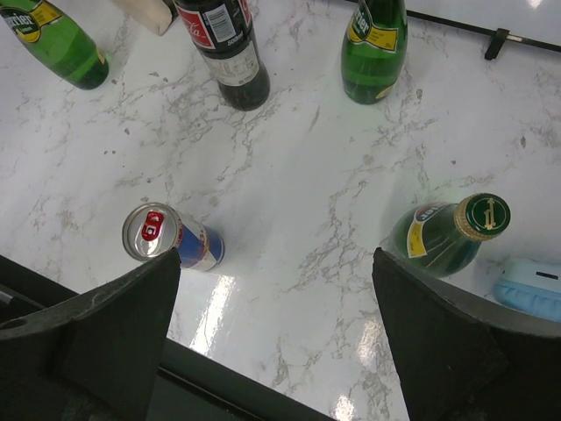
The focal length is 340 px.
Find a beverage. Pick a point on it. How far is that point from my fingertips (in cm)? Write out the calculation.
Where the fingertips would meet: pixel (274, 259), depth ≈ 14.9 cm
Beverage: pixel (374, 41), depth ≈ 32.3 cm
Forward = object depth - fingertip depth = 32.3 - 14.9 = 17.4 cm
Right of the fingertips ≈ 9.3 cm
Down from the fingertips ≈ -18.2 cm
Total distance = √(forward² + right² + down²) = √(17.4² + 9.3² + (-18.2)²) = 26.8 cm
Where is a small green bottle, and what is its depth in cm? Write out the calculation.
Position in the image: (47, 32)
Edges: (37, 58), (70, 19)
Size in pixels = √((70 - 37)² + (58 - 19)²) = 51 px
Actual size ≈ 6.4 cm
Depth = focal length · actual size / size in pixels = 340 · 6.4 / 51 = 42.7 cm
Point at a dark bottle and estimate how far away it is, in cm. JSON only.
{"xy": [219, 25], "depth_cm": 30.2}
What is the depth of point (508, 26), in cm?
38.8
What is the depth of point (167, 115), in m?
0.464
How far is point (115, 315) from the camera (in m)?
0.094
